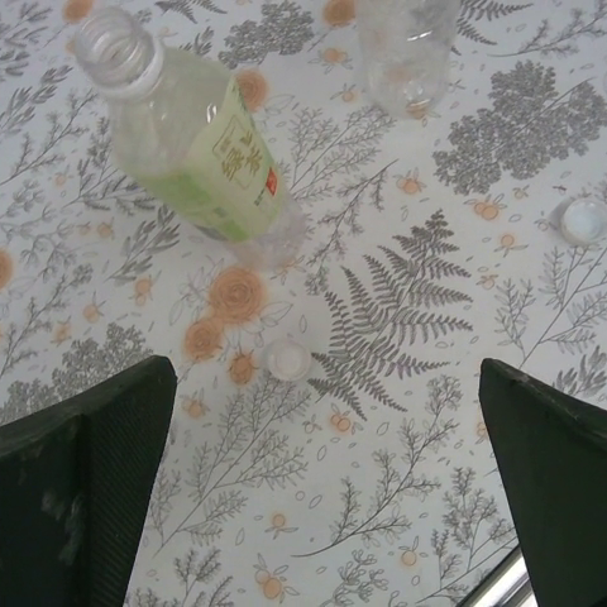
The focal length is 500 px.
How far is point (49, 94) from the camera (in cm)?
44.6
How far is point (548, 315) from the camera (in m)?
0.335
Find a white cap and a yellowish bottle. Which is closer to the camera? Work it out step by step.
White cap: pixel (287, 359), depth ~ 35.8 cm
Yellowish bottle: pixel (186, 138), depth ~ 20.8 cm
Comparison: 20.8 < 35.8
Closer: yellowish bottle
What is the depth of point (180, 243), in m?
0.393
